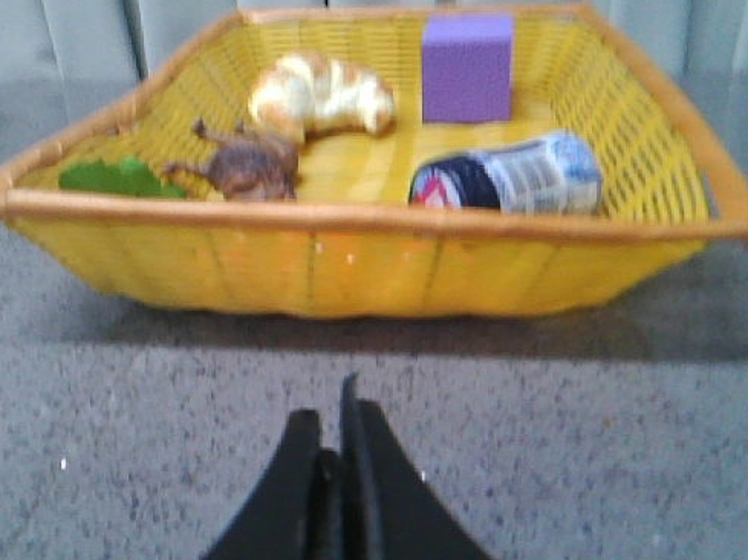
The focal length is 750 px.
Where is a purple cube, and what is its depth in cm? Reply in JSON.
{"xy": [465, 46], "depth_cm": 49.8}
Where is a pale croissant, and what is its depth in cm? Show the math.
Pixel: (312, 92)
Endpoints: (247, 103), (387, 86)
Size in pixels = √((387 − 247)² + (103 − 86)²) = 141 px
Real size ≈ 9.6 cm
Distance from the camera = focal length × real size ÷ size in pixels = 750 × 9.6 ÷ 141 = 51.1 cm
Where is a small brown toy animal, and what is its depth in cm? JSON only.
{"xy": [254, 164], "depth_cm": 39.4}
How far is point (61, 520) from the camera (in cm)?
22.4
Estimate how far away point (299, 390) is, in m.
0.28
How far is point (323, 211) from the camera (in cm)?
25.8
